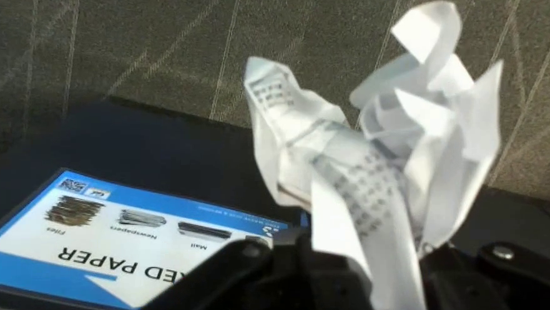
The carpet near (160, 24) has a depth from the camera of 92 centimetres.
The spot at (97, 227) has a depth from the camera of 45 centimetres.
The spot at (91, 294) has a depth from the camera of 36 centimetres.
